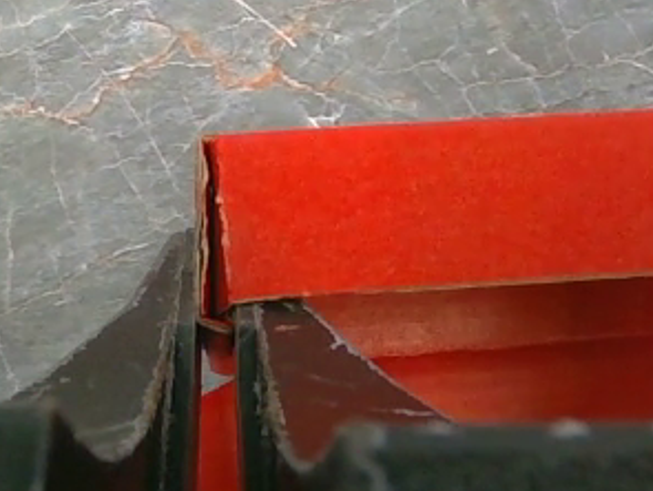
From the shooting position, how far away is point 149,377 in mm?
89

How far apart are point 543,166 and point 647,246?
0.052ft

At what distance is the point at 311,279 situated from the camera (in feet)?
0.355

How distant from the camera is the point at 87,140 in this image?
21.3cm

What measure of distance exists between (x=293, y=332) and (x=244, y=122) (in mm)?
123

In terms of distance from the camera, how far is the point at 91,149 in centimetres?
21.2

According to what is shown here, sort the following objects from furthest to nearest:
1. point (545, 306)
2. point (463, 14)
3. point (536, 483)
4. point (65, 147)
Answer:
point (463, 14), point (65, 147), point (545, 306), point (536, 483)

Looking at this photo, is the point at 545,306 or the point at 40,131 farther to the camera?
the point at 40,131

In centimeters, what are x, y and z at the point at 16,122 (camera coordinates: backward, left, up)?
(-21.3, 7.9, 3.1)

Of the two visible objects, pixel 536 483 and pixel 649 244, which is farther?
pixel 649 244

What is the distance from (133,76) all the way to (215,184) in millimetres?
119

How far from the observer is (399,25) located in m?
0.231

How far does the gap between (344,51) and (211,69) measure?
0.116 ft

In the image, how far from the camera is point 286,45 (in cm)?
22.7

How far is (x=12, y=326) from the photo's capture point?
195 millimetres

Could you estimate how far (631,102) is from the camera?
22.7 cm

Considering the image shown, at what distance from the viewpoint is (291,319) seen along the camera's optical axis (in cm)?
10.7

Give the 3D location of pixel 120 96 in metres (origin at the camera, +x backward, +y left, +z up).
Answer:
(-0.218, 0.053, 0.038)

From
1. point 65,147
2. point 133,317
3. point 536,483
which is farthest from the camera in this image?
point 65,147

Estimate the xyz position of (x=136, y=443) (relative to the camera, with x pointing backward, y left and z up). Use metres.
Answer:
(-0.069, 0.015, -0.015)

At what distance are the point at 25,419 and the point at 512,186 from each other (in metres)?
0.084

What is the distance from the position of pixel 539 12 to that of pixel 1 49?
0.145 m

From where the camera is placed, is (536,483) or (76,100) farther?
(76,100)
